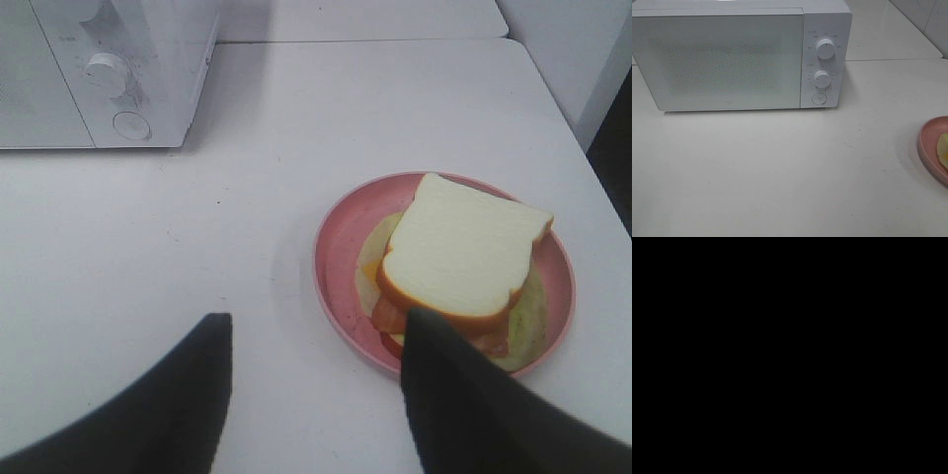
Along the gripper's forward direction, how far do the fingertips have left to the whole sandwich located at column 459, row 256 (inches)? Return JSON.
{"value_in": 9.2}
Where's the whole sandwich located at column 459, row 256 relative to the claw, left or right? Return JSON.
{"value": "right"}
